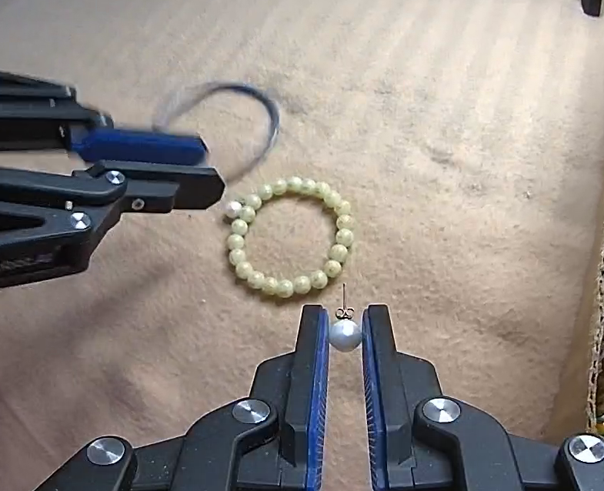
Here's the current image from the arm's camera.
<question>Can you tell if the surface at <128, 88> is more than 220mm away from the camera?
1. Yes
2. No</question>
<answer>1. Yes</answer>
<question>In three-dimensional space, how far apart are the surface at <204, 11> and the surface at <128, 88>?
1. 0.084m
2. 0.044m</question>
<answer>1. 0.084m</answer>
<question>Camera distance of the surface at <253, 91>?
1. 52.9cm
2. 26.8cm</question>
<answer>2. 26.8cm</answer>
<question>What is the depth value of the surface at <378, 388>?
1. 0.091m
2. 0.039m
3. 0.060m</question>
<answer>1. 0.091m</answer>
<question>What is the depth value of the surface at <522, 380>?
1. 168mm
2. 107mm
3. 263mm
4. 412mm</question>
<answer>1. 168mm</answer>
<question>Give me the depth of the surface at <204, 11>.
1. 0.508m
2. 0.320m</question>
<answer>2. 0.320m</answer>
